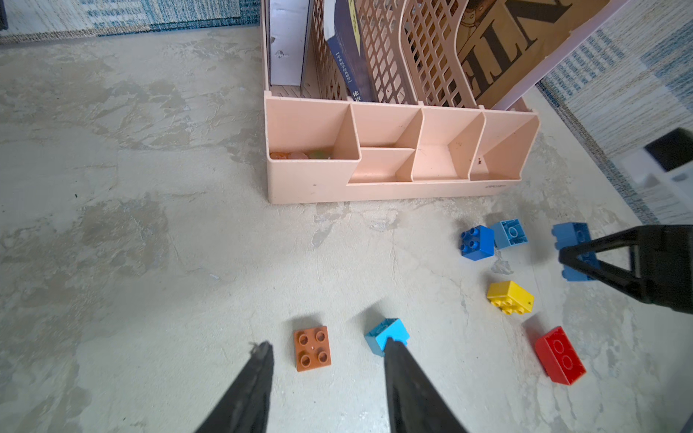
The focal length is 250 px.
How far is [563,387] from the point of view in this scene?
30.5 cm

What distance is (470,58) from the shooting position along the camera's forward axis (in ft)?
1.088

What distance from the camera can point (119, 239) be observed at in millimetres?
229

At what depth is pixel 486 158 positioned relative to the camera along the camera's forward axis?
1.236ft

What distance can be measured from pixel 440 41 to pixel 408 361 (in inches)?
16.07

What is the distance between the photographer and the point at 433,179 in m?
0.315

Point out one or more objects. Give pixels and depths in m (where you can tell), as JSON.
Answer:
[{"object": "light blue brick", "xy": [386, 333]}, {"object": "pink organiser", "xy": [375, 192], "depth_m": 0.288}, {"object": "brown brick", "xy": [312, 348], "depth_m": 0.228}, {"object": "brown card", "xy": [521, 42], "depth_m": 0.273}]

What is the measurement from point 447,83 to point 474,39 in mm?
54

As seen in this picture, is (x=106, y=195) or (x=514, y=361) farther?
(x=514, y=361)

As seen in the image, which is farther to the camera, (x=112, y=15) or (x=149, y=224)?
(x=112, y=15)

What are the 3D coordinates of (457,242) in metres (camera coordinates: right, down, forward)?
(0.143, 0.031, 0.332)

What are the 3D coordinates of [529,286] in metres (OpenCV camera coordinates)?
(0.238, 0.085, 0.340)

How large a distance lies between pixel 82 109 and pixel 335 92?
11.13 inches

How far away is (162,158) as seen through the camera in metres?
0.266

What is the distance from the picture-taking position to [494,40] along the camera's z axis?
0.982 feet

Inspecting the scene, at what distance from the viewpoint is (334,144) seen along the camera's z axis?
282mm

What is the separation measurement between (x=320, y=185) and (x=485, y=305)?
24.2 centimetres
